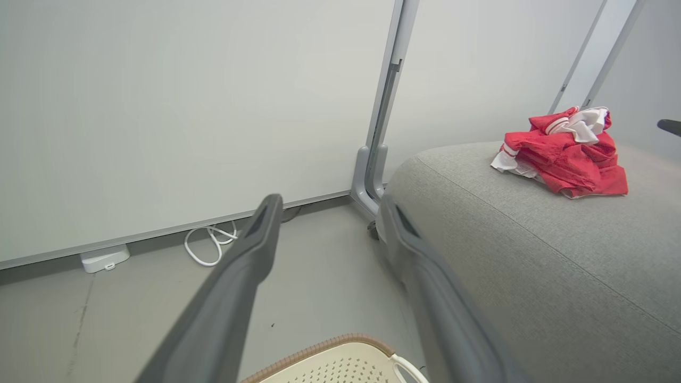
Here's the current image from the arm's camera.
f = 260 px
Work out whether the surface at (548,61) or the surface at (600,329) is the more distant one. surface at (548,61)
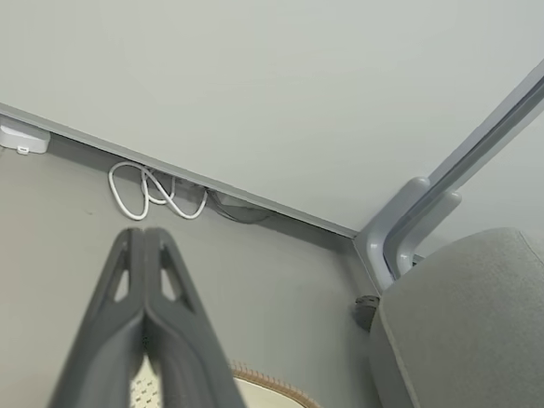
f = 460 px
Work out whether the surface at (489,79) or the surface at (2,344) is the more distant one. surface at (489,79)
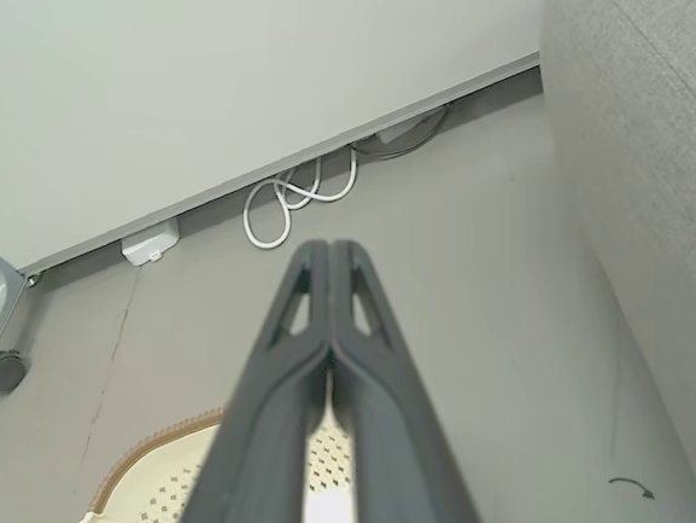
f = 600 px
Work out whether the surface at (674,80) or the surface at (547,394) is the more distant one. surface at (547,394)
